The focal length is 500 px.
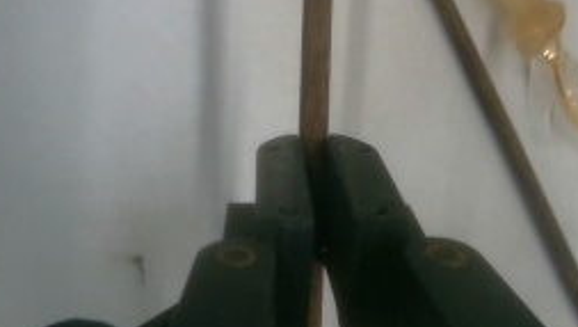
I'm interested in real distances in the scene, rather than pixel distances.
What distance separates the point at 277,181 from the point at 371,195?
0.02 meters

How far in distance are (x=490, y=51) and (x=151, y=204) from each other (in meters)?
0.12

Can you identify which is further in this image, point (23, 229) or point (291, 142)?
point (23, 229)

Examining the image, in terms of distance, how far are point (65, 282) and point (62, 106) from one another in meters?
0.05

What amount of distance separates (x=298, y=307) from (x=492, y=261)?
0.405 ft

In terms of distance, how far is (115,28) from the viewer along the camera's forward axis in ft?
0.46

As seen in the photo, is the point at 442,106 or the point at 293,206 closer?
the point at 293,206

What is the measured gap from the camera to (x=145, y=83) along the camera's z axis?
143mm

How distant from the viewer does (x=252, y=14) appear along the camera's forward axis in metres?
0.15

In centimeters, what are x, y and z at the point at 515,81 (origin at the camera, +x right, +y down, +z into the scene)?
(7.6, -2.8, 16.9)

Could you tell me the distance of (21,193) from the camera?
0.459ft

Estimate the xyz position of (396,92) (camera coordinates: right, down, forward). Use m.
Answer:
(0.034, -0.023, 0.160)

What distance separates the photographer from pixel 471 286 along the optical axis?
2.52 inches

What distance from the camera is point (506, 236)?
176 millimetres

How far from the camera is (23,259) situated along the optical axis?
0.14 metres

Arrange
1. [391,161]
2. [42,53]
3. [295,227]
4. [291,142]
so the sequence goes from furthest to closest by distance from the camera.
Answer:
[391,161] → [42,53] → [291,142] → [295,227]

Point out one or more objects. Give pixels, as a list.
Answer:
- brown chopstick (316, 5)

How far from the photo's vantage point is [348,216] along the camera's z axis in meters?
0.08
